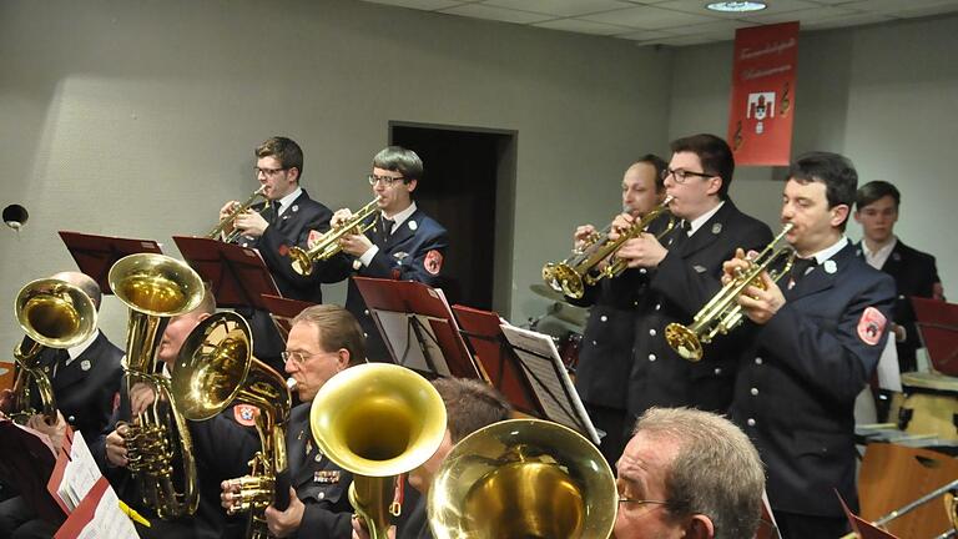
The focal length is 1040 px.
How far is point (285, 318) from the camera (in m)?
4.145
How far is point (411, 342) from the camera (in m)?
3.943
